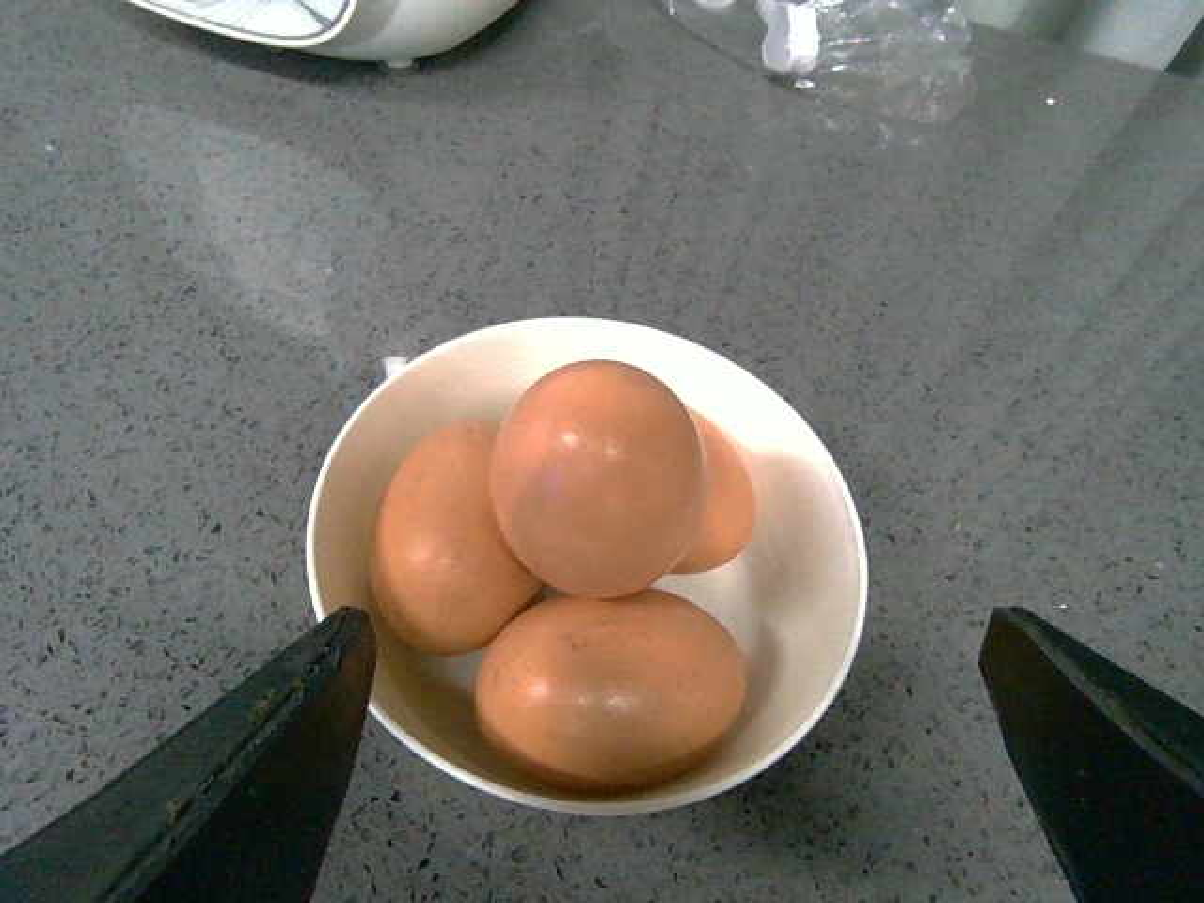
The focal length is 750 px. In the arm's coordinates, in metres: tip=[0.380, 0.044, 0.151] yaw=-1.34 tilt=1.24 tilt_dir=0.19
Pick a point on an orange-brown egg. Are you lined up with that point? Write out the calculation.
Orange-brown egg: pixel (599, 469)
Spot straight below the gripper: (618, 747)
Gap right in the picture ≈ -0.008 m
Gap up in the picture ≈ 0.034 m
Picture right, in the arm's axes = (cos(yaw), sin(yaw)) = (cos(-1.34), sin(-1.34)) = (0.229, -0.973)
Picture up, in the arm's axes = (-sin(yaw), cos(yaw)) = (0.973, 0.229)
Move = gap right · picture right + gap up · picture up = -0.008 · (0.229, -0.973) + 0.034 · (0.973, 0.229) = (0.031, 0.016) m
Goal = tip + move = (0.380, 0.044) + (0.031, 0.016) = (0.411, 0.060) m
Distance to move = √(0.031² + 0.016²) = 0.035 m
Lined up (within 0.02 m)? 0.035 ≥ 0.02, so no
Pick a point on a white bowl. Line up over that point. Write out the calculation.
White bowl: pixel (787, 597)
Spot straight below the gripper: (618, 747)
Gap right in the picture ≈ 0.042 m
Gap up in the picture ≈ 0.043 m
Picture right, in the arm's axes = (cos(yaw), sin(yaw)) = (cos(-1.34), sin(-1.34)) = (0.229, -0.973)
Picture up, in the arm's axes = (-sin(yaw), cos(yaw)) = (0.973, 0.229)
Move = gap right · picture right + gap up · picture up = 0.042 · (0.229, -0.973) + 0.043 · (0.973, 0.229) = (0.051, -0.031) m
Goal = tip + move = (0.380, 0.044) + (0.051, -0.031) = (0.431, 0.013) m
Distance to move = √(0.051² + (-0.031)²) = 0.060 m
Lined up before moving (within 0.02 m)? 0.060 ≥ 0.02, so no
